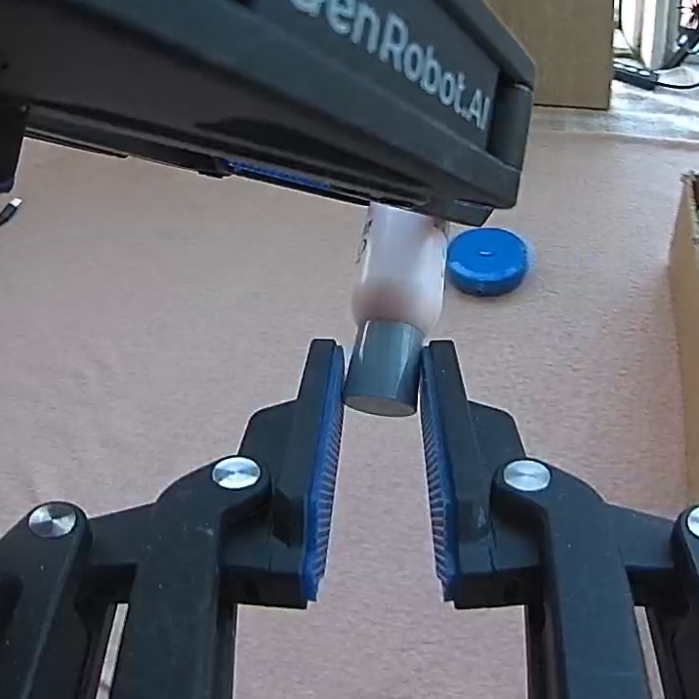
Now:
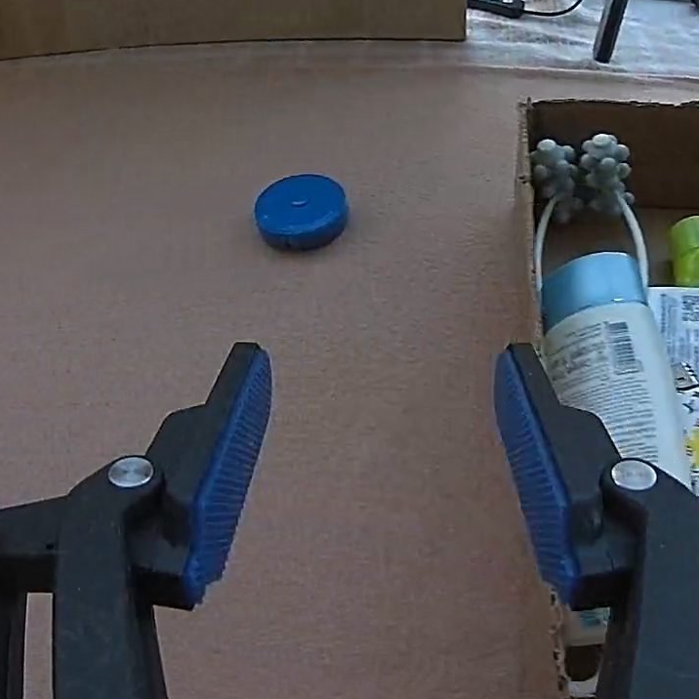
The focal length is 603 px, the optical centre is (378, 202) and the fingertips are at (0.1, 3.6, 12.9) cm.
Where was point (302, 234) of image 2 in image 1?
[490, 281]
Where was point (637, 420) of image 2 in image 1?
out of view
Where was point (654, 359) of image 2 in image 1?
out of view
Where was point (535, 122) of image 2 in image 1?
[696, 191]
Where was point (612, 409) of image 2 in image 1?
out of view
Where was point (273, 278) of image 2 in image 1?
[467, 320]
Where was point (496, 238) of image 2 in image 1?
[655, 292]
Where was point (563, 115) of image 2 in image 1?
out of view
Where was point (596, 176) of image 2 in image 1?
out of view
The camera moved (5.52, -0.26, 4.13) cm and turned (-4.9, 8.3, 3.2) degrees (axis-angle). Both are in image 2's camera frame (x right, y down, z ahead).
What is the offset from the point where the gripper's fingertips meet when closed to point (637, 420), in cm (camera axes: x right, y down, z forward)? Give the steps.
In image 1: out of view, so can't triangulate
Depth by eye ≈ 16.5 cm
Right of the camera ≈ 8.0 cm
Down from the camera ≈ 6.7 cm
From the fingertips = (right, down, depth) − fingertips = (8.0, 6.7, 16.5) − (0.1, 3.6, 12.9) = (7.9, 3.1, 3.6) cm
Is that point where the fingertips would close? no
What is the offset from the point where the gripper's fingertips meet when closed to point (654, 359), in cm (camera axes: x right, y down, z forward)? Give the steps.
In image 1: out of view, so can't triangulate
Depth by eye ≈ 18.2 cm
Right of the camera ≈ 9.2 cm
Down from the camera ≈ 5.3 cm
From the fingertips = (right, down, depth) − fingertips = (9.2, 5.3, 18.2) − (0.1, 3.6, 12.9) = (9.1, 1.7, 5.3) cm
Is that point where the fingertips would close? no
